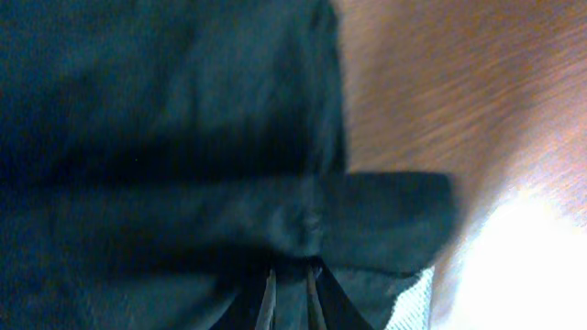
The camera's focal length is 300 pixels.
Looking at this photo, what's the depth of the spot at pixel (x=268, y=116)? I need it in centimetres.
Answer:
12.5 cm.
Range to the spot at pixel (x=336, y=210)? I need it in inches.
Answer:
5.4 in.
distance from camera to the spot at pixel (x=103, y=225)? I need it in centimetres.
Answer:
11.1 cm.
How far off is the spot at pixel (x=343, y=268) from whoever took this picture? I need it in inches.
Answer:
5.7 in.
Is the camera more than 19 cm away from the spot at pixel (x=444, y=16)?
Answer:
Nope.
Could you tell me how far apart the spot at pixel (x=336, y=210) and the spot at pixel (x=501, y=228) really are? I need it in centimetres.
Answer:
11.4 cm.
